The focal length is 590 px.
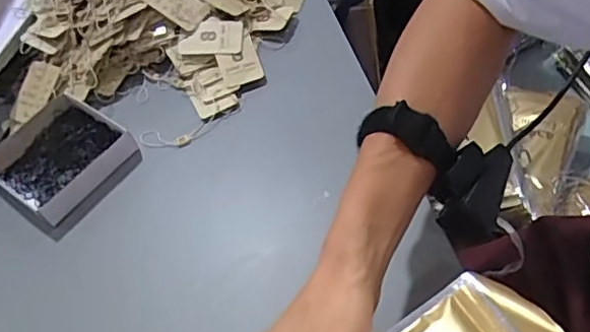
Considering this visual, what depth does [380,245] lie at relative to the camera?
339 millimetres

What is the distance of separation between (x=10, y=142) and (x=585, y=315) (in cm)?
53.8

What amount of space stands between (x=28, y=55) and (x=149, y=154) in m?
0.192

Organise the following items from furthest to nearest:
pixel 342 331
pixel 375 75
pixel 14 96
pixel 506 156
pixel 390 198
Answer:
pixel 375 75 → pixel 14 96 → pixel 506 156 → pixel 390 198 → pixel 342 331

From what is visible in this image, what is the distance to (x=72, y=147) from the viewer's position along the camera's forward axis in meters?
0.572

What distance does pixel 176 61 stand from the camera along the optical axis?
24.00 inches

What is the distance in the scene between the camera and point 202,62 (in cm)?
60.5

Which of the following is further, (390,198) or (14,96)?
(14,96)

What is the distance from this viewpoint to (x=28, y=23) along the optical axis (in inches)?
24.87

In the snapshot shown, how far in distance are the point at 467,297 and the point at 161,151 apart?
0.333 m

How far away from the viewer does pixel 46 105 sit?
591mm

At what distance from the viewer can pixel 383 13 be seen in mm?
1299

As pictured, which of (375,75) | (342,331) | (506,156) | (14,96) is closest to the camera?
(342,331)

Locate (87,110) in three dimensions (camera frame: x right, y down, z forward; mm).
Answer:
(-200, -54, 586)

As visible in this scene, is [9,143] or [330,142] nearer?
[9,143]

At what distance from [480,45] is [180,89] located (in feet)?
1.051

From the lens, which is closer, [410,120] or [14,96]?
[410,120]

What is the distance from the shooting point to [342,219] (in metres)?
0.339

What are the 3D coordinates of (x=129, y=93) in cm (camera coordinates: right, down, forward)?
(-16.8, -7.3, 61.2)

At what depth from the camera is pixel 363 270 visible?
32.4 centimetres

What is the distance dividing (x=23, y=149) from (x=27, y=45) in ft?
0.358

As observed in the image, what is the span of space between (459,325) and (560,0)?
0.658 ft

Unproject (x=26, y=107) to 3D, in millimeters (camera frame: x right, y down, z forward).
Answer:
(-270, -59, 614)
